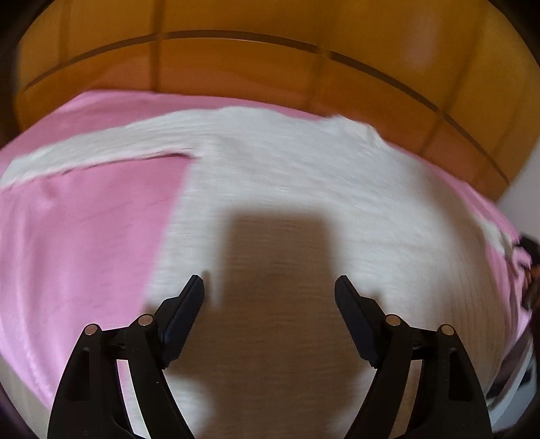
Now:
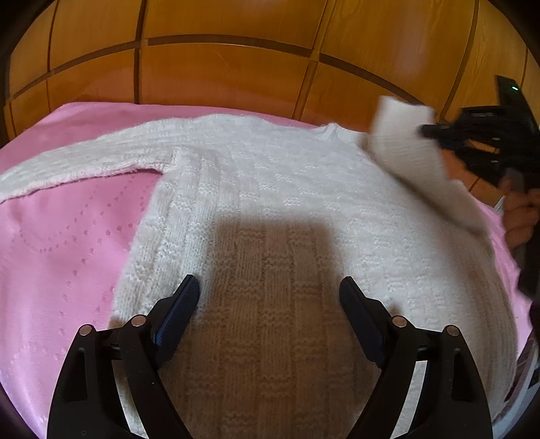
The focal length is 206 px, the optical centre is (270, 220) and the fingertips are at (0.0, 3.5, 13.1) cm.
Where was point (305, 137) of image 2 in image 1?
[314, 129]
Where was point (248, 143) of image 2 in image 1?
[264, 133]
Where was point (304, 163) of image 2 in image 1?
[314, 154]
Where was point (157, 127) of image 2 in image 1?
[181, 117]
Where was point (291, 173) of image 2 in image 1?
[300, 161]
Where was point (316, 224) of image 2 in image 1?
[320, 215]
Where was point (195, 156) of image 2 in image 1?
[220, 143]
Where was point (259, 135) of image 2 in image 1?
[273, 126]
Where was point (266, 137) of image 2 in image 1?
[279, 128]
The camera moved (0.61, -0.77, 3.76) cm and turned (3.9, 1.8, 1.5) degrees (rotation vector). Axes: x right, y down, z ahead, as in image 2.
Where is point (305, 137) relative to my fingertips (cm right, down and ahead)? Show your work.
Same point in image 1: (314, 129)
Lens distortion: small
Corrected for the turn = (314, 129) rotated by (-3.9, -1.8, -1.5) degrees = (304, 145)
Parallax in y = 145 - 137 = 8 px, too small to triangulate
Depth by eye ≈ 27.1 cm
Right of the camera ≈ 5.1 cm
Down from the camera ≈ -11.7 cm
Offset = (right, down, depth) - fingertips = (5.1, -11.7, 27.1) - (0.0, 3.5, 13.1) = (5.1, -15.2, 14.0) cm
Would the fingertips close on that exact spot? no
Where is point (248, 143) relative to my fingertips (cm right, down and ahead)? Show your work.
Same point in image 1: (264, 133)
Lens distortion: small
Corrected for the turn = (264, 133) rotated by (-3.9, -1.8, -1.5) degrees = (256, 149)
Parallax in x = 256 - 248 = 8 px, too small to triangulate
Depth by eye ≈ 22.3 cm
Right of the camera ≈ -2.5 cm
Down from the camera ≈ -8.9 cm
Offset = (right, down, depth) - fingertips = (-2.5, -8.9, 22.3) - (0.0, 3.5, 13.1) = (-2.5, -12.4, 9.2) cm
Would the fingertips close on that exact spot? no
